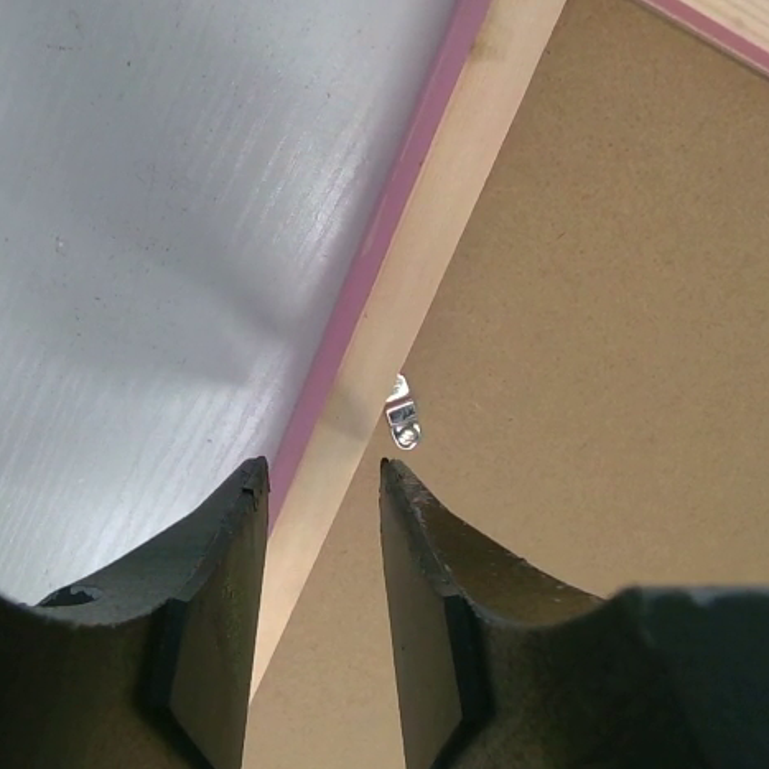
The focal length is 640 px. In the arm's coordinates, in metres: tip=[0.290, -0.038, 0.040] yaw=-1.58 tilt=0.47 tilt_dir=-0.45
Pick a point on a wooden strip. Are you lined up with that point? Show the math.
Wooden strip: at (511, 43)
Spot straight below the gripper: (310, 433)
Error right in the picture ≈ 0.047 m
Error up in the picture ≈ 0.091 m
Picture right, in the arm's axes = (cos(yaw), sin(yaw)) = (cos(-1.58), sin(-1.58)) = (-0.009, -1.000)
Picture up, in the arm's axes = (-sin(yaw), cos(yaw)) = (1.000, -0.009)
Move = error right × picture right + error up × picture up = 0.047 × (-0.009, -1.000) + 0.091 × (1.000, -0.009) = (0.091, -0.048) m
New position = tip + move = (0.290, -0.038) + (0.091, -0.048) = (0.381, -0.086) m
Length of the move = √(0.091² + (-0.048)²) = 0.103 m
Lined up (within 0.02 m)? 0.103 ≥ 0.02, so no
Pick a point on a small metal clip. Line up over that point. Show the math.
Small metal clip: at (400, 412)
Spot straight below the gripper: (310, 433)
Error right in the picture ≈ 0.025 m
Error up in the picture ≈ 0.001 m
Picture right, in the arm's axes = (cos(yaw), sin(yaw)) = (cos(-1.58), sin(-1.58)) = (-0.009, -1.000)
Picture up, in the arm's axes = (-sin(yaw), cos(yaw)) = (1.000, -0.009)
Move = error right × picture right + error up × picture up = 0.025 × (-0.009, -1.000) + 0.001 × (1.000, -0.009) = (0.001, -0.025) m
New position = tip + move = (0.290, -0.038) + (0.001, -0.025) = (0.291, -0.063) m
Length of the move = √(0.001² + (-0.025)²) = 0.025 m
Lined up before moving (within 0.02 m)? 0.025 ≥ 0.02, so no
